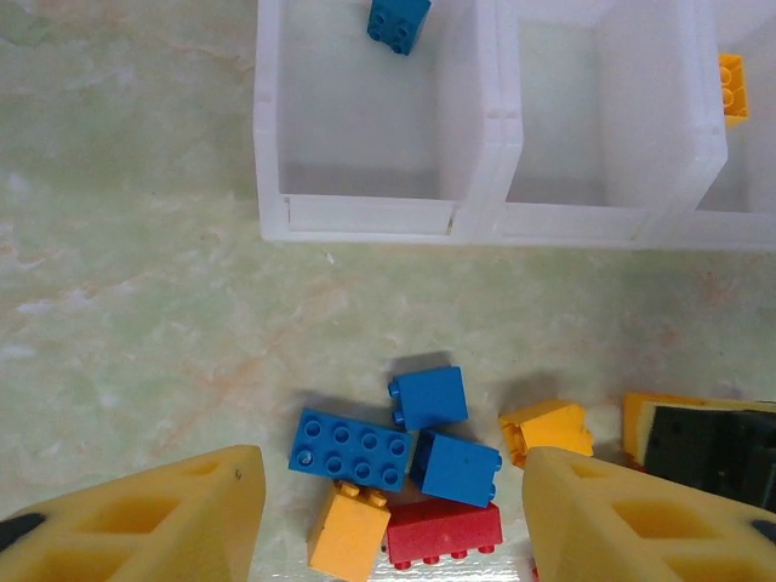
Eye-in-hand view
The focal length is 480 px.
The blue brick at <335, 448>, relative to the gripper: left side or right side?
left

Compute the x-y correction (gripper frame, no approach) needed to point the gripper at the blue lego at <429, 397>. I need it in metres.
right by 0.02m and down by 0.12m

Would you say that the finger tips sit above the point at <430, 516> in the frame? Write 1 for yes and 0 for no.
1

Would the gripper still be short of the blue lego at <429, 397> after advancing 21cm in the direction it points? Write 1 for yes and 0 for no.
0

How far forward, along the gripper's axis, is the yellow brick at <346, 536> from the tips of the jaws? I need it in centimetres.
8cm

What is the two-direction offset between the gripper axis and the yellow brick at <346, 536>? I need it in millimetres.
left by 24mm and down by 159mm

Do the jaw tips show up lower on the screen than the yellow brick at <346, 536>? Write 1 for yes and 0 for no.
0

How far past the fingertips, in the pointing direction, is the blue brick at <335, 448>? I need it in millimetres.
117mm

